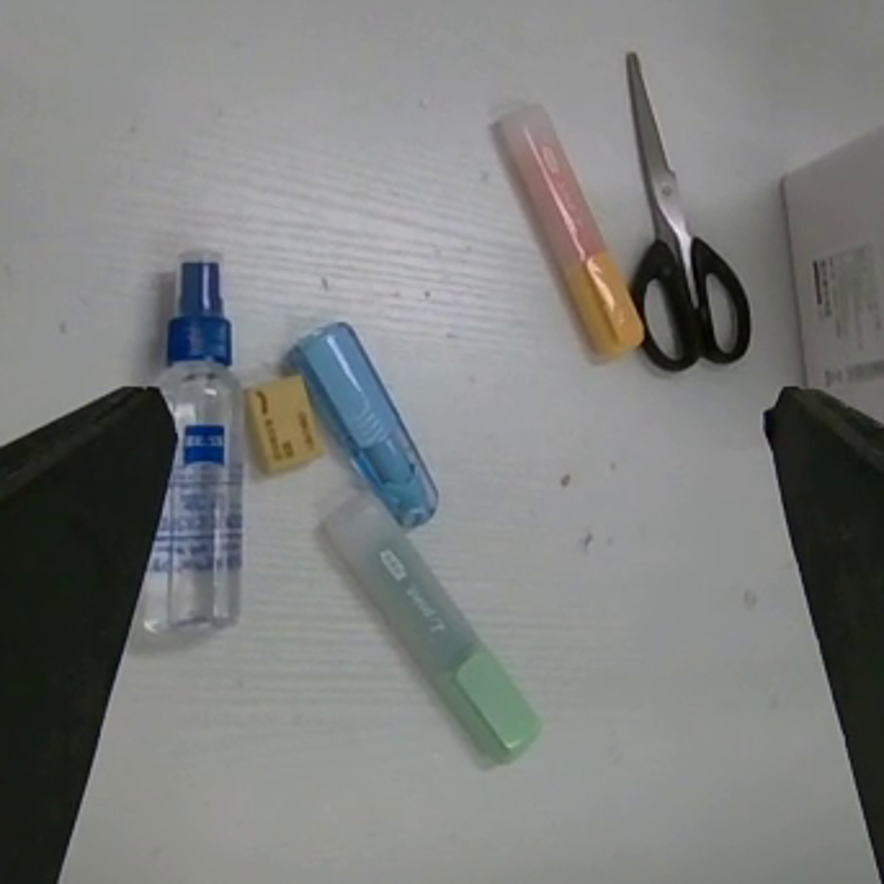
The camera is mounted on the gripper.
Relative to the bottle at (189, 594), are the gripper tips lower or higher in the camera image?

Higher.

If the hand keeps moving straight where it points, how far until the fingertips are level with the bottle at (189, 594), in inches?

2.0

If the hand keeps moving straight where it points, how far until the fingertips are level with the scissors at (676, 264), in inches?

8.9

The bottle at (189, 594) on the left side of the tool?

Yes.

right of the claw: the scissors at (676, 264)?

Yes.

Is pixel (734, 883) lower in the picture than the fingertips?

Yes.

